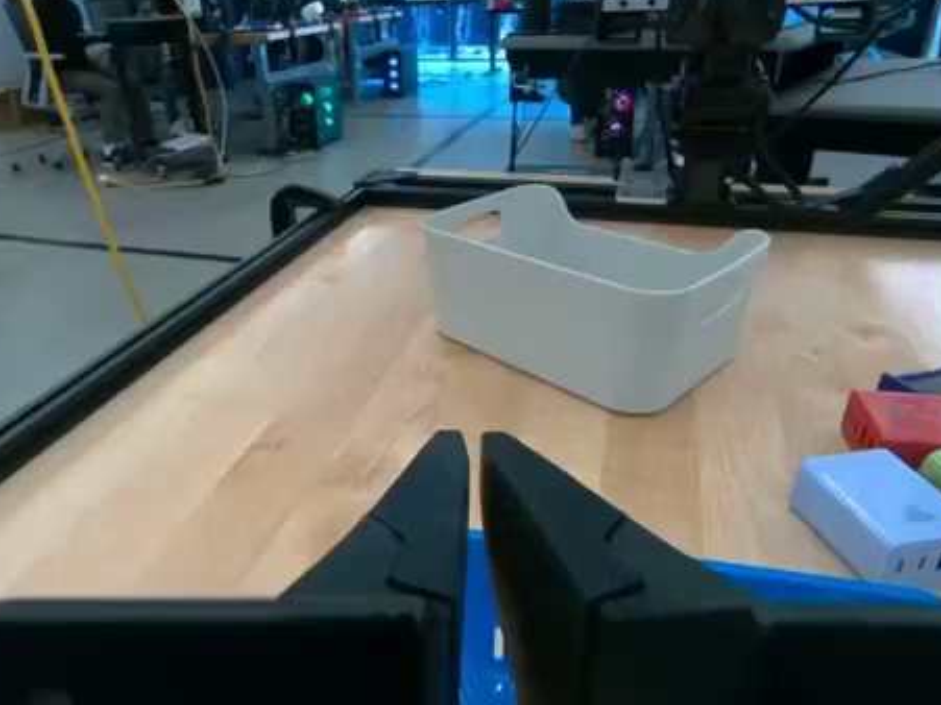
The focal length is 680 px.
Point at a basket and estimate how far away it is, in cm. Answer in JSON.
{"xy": [606, 309], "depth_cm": 37.9}
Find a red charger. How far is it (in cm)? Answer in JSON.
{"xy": [904, 422], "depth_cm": 33.6}
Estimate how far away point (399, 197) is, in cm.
80.4
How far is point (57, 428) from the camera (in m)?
0.402
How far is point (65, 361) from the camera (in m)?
2.348
